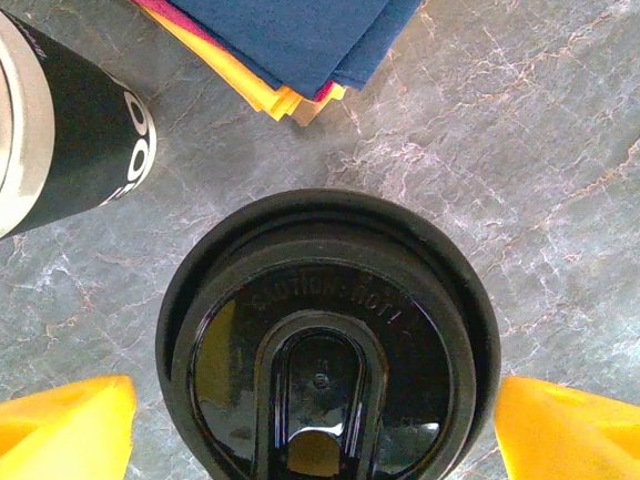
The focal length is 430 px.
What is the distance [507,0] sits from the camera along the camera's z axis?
0.194 metres

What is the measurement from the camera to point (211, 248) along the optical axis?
11.0 centimetres

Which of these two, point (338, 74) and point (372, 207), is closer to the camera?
point (372, 207)

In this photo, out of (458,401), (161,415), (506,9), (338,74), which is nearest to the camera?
(458,401)

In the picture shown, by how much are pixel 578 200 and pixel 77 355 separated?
272mm

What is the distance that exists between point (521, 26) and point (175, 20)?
15.2cm

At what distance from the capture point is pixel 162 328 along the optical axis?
11.3 centimetres

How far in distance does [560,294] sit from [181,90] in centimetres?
21.2

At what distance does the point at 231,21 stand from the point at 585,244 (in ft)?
0.613

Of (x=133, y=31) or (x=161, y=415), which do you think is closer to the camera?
(x=133, y=31)

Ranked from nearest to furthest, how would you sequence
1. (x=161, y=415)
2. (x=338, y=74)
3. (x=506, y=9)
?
(x=338, y=74)
(x=506, y=9)
(x=161, y=415)

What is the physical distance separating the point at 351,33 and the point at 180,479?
246mm

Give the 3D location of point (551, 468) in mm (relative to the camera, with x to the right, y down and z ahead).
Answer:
(39, 39, 74)

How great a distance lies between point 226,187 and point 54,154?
0.313 ft

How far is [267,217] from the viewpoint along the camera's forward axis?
105 mm

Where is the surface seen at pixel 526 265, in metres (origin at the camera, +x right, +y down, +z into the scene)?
(0.101, 0.012, 0.213)

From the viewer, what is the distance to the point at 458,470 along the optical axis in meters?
0.232

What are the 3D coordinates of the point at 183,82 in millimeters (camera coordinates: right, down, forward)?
(-67, -77, 210)

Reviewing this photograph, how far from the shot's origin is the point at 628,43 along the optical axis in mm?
194

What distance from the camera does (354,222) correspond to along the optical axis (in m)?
0.101

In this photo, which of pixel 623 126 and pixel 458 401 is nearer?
pixel 458 401

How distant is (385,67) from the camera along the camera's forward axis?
0.202m

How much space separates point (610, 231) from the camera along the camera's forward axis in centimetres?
20.7
